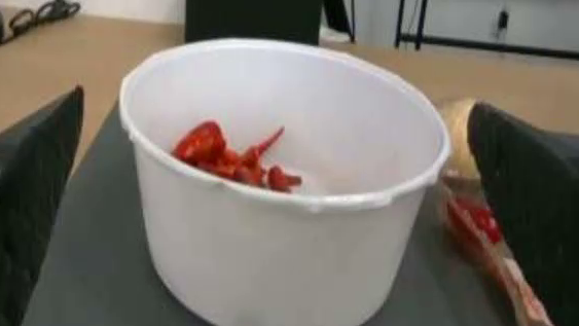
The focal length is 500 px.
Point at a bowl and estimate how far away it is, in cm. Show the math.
Location: (295, 268)
Endpoints: (121, 121), (406, 243)
Size in pixels = sqrt((406 - 121)^2 + (243 - 121)^2) = 310 px
Physical size: about 18.2 cm
Depth = focal length * physical size / size in pixels = 500 * 18.2 / 310 = 29.4 cm
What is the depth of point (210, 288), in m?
0.294
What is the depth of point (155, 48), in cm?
74.0
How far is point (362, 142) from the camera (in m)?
0.414
